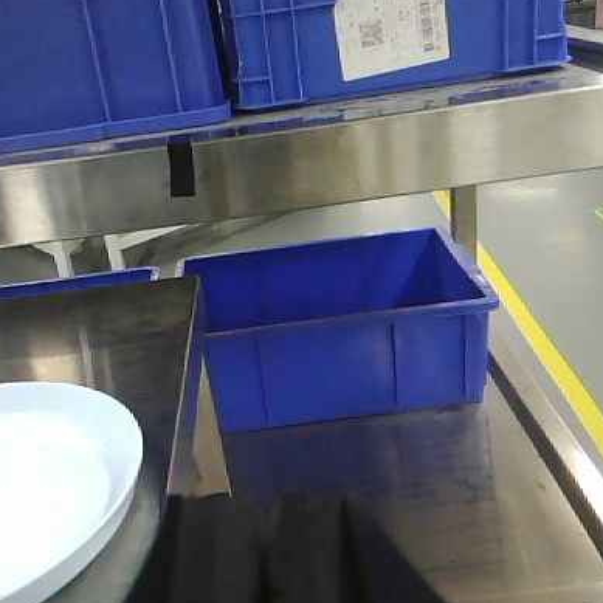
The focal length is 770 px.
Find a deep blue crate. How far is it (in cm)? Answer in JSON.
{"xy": [351, 326], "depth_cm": 112.1}
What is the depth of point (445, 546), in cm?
90.4
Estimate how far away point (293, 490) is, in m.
1.046
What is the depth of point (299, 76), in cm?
68.7
